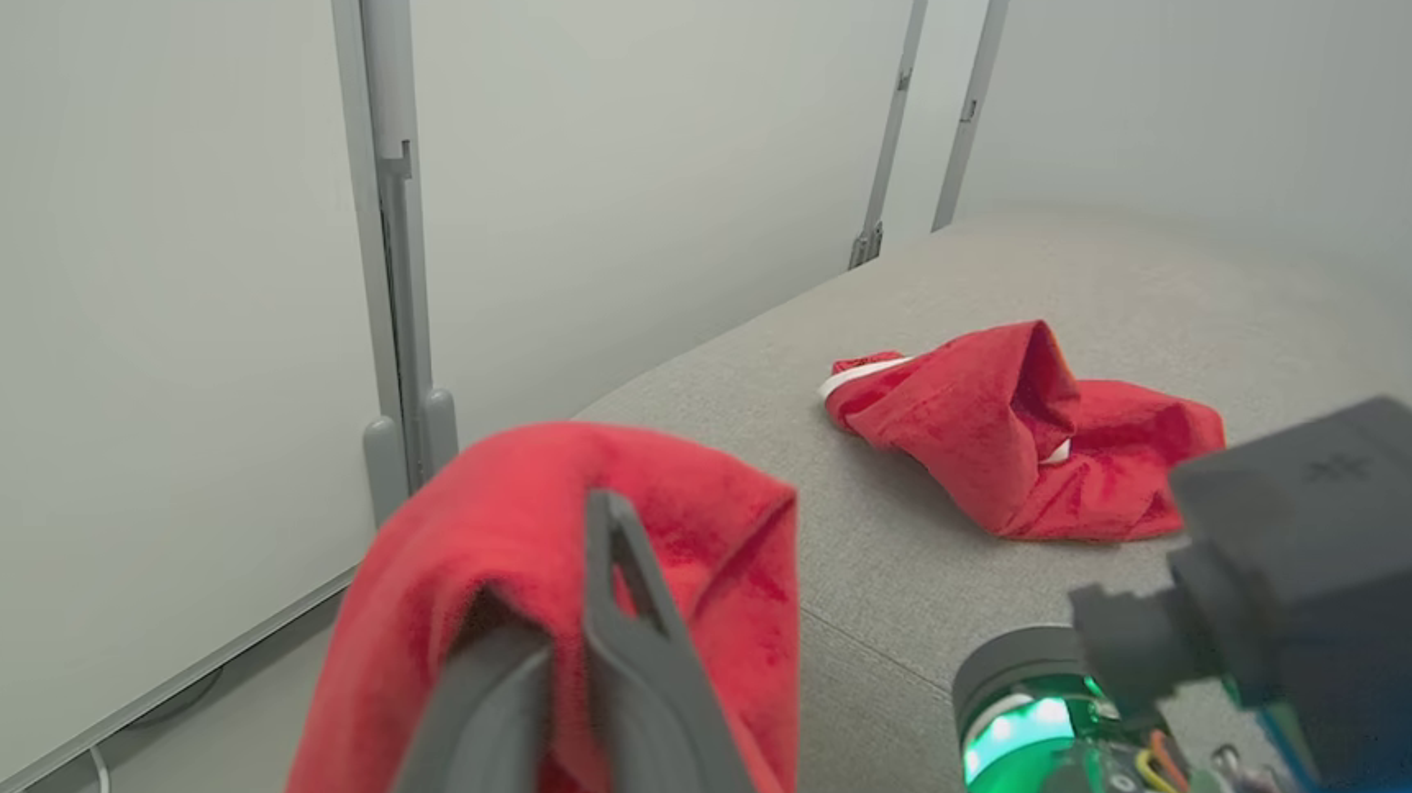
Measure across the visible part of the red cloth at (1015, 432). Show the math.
True size ≈ 10.4 cm
Edges: (971, 518), (1058, 349)
Apparent size = √((1058 − 971)² + (518 − 349)²) = 190 px
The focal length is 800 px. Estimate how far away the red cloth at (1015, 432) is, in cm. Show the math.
Distance from the camera = focal length × true size ÷ apparent size = 800 × 10.4 ÷ 190 = 43.8 cm
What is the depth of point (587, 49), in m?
0.847
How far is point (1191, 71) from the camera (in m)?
1.122
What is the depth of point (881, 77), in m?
1.379
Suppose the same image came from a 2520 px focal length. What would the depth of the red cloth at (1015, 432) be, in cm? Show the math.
Distance from the camera = focal length × true size ÷ apparent size = 2520 × 10.4 ÷ 190 = 137.9 cm
